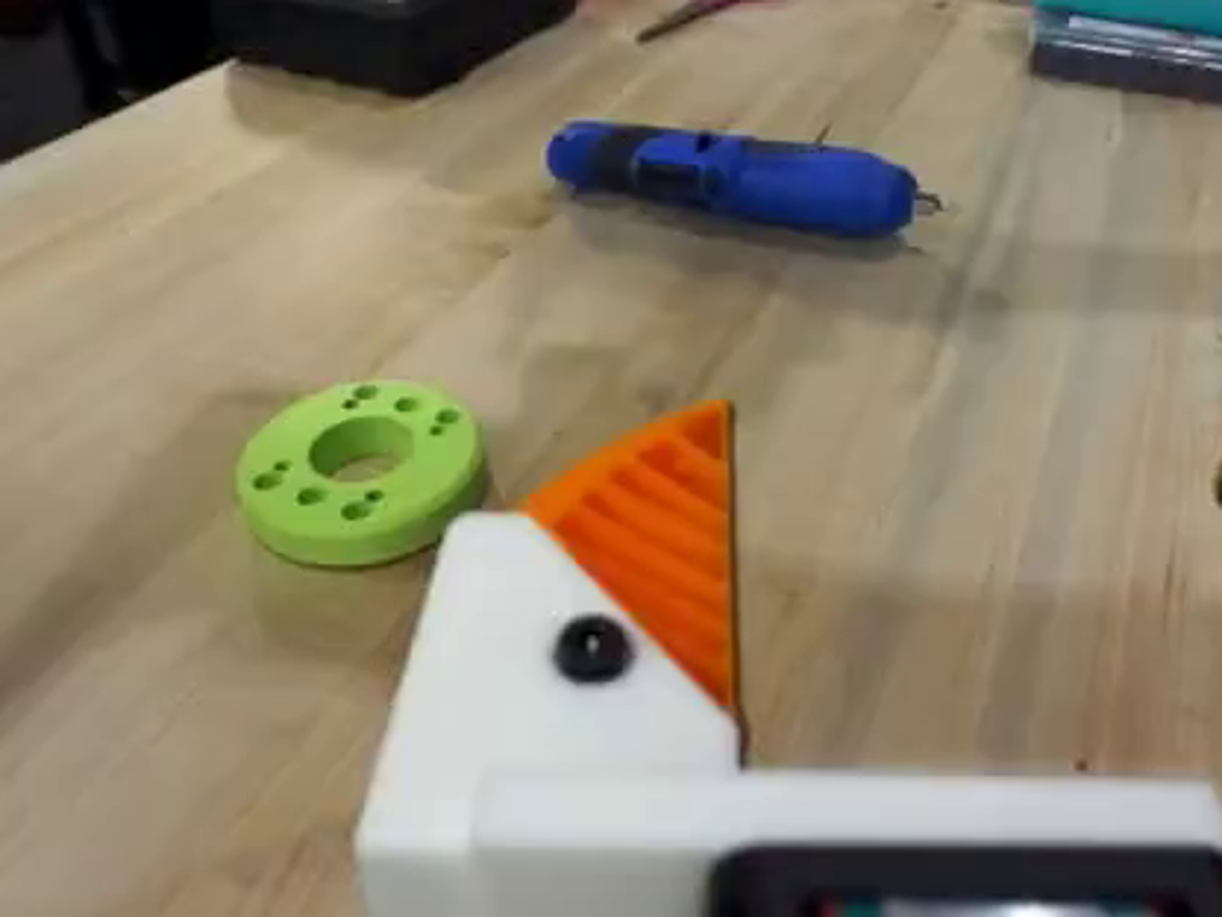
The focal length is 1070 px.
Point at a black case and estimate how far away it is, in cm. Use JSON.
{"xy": [383, 10], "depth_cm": 68.7}
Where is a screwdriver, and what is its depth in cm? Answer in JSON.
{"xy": [835, 192], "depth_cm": 55.4}
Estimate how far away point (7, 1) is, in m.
3.154
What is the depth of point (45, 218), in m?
0.572
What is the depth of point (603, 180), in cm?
59.8
